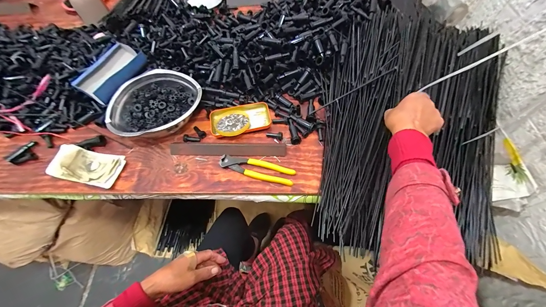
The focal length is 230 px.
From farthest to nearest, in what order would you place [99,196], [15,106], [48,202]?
[48,202] > [15,106] > [99,196]

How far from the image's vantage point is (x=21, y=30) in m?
0.760

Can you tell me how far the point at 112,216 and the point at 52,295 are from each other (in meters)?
0.612

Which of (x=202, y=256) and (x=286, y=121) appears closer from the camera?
(x=202, y=256)

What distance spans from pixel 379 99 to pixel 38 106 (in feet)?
2.846

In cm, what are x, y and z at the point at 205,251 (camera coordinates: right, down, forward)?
(-15.0, 21.8, 51.3)

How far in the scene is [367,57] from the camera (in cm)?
57.9

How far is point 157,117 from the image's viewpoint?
1.893 feet

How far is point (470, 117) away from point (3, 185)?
1.057m

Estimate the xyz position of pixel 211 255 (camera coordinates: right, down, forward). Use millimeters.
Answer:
(-138, 228, 514)

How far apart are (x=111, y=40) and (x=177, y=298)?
0.739 metres

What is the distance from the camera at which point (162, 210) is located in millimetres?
1226

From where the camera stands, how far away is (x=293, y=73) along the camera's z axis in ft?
2.012

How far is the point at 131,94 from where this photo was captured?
1.923ft

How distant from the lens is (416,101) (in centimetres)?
40.5

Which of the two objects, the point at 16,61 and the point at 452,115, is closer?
the point at 452,115

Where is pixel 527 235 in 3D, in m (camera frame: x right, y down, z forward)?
(0.542, 0.175, 0.489)

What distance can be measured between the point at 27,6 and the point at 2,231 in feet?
2.876

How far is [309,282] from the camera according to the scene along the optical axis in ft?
1.842

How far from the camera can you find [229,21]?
2.492 ft

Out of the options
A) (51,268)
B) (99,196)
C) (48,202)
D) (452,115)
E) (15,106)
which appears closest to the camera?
(452,115)

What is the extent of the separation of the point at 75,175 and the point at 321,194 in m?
0.542
